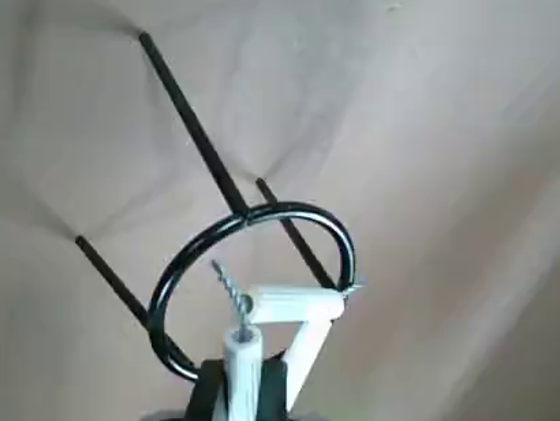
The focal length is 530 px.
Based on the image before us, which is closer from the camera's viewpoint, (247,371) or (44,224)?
(247,371)

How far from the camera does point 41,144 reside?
0.821 feet

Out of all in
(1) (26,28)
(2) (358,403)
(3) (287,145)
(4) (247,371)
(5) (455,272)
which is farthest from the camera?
(2) (358,403)

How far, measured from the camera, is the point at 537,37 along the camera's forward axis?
0.366 metres

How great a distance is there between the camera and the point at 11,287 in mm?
282

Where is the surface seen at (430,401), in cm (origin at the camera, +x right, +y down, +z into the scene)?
(16.9, 21.3, 58.9)

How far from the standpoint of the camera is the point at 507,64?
1.205 feet

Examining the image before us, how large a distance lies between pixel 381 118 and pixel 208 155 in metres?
0.181

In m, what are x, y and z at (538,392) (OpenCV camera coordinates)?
(0.360, 0.254, 0.732)

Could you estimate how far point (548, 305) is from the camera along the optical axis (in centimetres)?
59.8

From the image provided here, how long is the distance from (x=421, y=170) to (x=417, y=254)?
84 millimetres

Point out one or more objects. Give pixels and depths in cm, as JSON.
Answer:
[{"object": "clay triangle", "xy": [301, 305], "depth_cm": 15.9}]

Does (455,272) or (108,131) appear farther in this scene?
(455,272)

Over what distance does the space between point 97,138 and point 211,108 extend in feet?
0.197

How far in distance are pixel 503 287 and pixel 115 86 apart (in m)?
0.431

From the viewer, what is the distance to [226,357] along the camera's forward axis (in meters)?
0.144

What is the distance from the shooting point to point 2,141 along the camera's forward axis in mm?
241

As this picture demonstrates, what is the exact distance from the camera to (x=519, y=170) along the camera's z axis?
0.437 metres
